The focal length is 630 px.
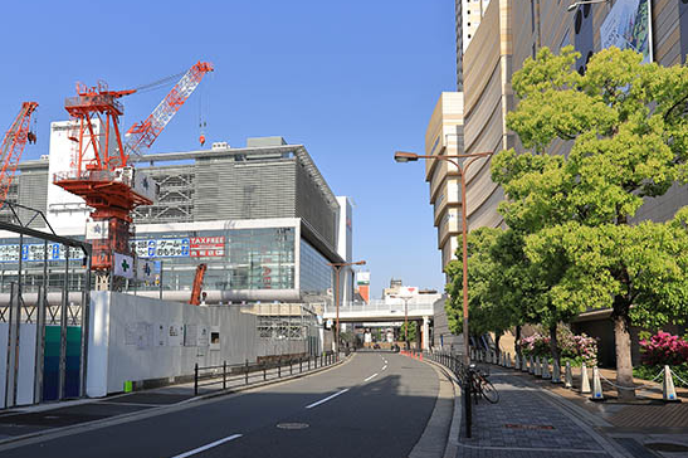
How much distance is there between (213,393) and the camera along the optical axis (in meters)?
20.8

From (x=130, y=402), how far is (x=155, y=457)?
9.42 meters

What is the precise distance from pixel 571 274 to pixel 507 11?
209ft

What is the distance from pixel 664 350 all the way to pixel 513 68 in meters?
50.1

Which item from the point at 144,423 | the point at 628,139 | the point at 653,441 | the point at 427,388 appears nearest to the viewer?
the point at 653,441

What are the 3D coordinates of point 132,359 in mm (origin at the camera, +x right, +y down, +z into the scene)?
(-7225, 4452, 21285)

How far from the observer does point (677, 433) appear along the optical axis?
1213 cm

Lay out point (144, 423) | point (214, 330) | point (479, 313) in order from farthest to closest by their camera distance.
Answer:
point (479, 313) → point (214, 330) → point (144, 423)

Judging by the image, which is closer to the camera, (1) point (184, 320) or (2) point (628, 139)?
(2) point (628, 139)

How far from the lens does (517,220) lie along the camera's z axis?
20.4 metres

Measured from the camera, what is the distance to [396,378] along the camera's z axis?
1218 inches

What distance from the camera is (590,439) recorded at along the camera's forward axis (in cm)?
1145

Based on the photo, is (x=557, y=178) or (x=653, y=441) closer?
(x=653, y=441)

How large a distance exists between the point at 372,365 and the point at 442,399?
25696 millimetres

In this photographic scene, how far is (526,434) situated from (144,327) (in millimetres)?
14608

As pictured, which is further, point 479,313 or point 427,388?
point 479,313

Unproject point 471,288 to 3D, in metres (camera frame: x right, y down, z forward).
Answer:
(8.48, 3.99, 41.92)

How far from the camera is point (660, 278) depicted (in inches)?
644

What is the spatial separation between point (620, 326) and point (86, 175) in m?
59.2

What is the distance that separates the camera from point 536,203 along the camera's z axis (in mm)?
18051

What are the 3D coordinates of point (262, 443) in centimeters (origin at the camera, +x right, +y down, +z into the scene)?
(-143, 374, 1088)

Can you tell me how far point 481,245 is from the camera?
4434 centimetres

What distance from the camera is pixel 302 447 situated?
10.6m
